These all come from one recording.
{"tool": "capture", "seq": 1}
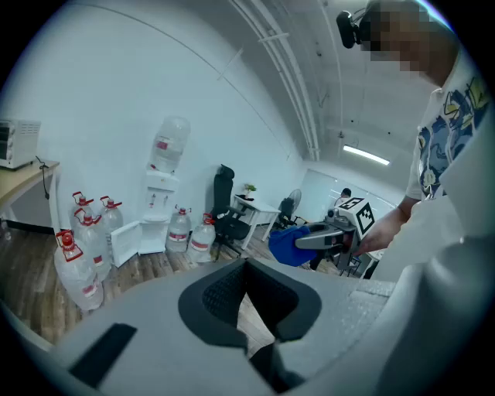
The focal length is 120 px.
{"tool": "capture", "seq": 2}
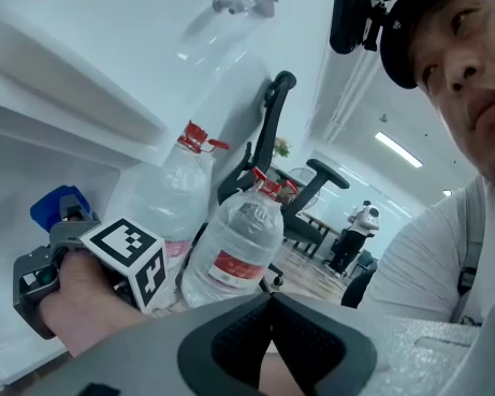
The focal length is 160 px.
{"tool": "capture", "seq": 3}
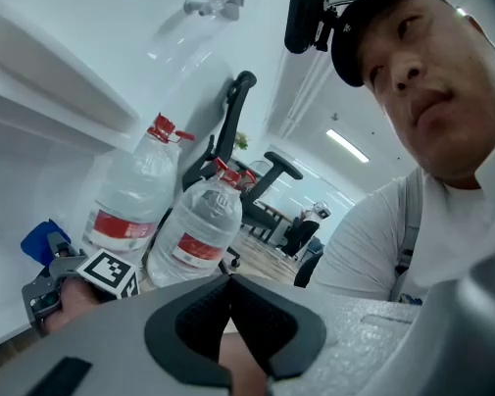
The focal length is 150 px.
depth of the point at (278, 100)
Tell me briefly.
It's roughly 9.8 feet from the lens.
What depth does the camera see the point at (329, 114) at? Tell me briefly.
Estimated at 9.8 feet.
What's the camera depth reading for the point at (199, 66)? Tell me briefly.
Maybe 1.7 feet.
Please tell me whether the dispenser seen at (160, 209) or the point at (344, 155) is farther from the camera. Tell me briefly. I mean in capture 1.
I think the point at (344, 155).
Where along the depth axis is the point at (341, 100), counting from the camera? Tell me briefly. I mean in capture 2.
It's 7.6 feet away.
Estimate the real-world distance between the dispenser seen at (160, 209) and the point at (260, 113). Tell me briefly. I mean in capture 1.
roughly 6.7 feet
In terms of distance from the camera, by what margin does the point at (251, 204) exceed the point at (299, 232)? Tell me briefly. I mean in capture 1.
That's about 5.5 feet.
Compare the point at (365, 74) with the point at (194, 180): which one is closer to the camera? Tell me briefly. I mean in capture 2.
The point at (194, 180).
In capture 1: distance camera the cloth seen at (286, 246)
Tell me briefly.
About 0.7 feet.
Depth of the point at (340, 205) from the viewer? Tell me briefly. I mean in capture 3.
It's about 13.7 feet away.
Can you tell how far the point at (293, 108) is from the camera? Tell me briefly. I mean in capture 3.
9.2 feet or so.
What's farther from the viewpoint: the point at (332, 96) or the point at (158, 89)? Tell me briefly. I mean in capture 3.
The point at (332, 96), it's more distant.
